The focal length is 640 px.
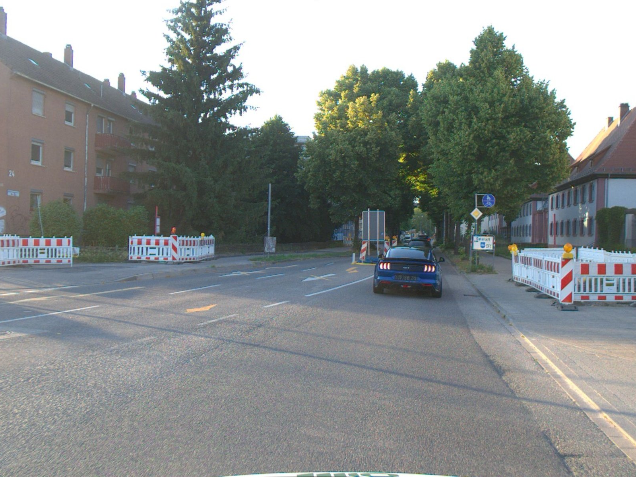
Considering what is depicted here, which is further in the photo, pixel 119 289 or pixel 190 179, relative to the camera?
pixel 190 179

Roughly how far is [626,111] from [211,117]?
44.7 meters

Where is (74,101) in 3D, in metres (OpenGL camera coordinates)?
(-15.52, 8.33, -40.74)

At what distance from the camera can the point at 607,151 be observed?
199 feet

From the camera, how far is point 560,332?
448 inches

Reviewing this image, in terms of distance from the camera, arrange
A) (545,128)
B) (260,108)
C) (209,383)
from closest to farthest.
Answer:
1. (209,383)
2. (545,128)
3. (260,108)

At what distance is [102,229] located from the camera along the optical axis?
37.2 meters

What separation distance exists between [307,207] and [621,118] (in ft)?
109

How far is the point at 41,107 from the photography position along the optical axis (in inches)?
1475

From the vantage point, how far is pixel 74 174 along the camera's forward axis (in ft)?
134

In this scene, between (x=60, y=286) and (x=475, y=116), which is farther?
(x=475, y=116)

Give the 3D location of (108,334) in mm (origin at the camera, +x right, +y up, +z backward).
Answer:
(-3102, -1352, -9488)

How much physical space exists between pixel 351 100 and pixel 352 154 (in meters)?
13.3

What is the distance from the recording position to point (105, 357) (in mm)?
7866

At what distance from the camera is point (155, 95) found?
42.1 m

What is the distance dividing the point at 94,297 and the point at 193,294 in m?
2.32

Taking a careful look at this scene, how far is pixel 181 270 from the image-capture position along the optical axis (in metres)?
22.6

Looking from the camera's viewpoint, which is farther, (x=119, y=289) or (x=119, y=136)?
(x=119, y=136)

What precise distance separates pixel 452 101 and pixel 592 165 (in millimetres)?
37406

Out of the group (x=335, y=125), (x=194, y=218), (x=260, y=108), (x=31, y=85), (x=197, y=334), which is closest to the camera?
(x=197, y=334)

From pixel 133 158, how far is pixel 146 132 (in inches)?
75.4

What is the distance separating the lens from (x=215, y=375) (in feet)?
22.7

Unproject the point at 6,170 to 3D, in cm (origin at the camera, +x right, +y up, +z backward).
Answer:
(-1681, 348, -3446)
